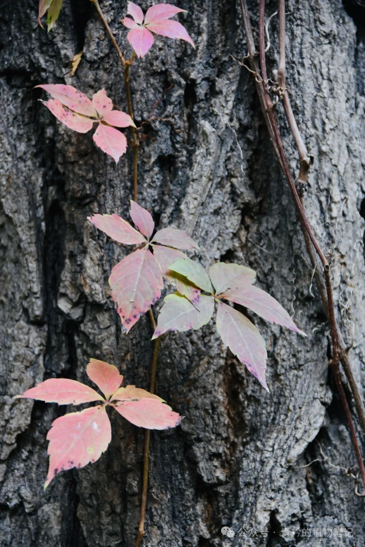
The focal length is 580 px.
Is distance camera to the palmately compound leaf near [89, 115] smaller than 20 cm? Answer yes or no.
No
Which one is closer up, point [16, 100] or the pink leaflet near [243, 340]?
The pink leaflet near [243, 340]
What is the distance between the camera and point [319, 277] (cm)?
About 46.7 cm
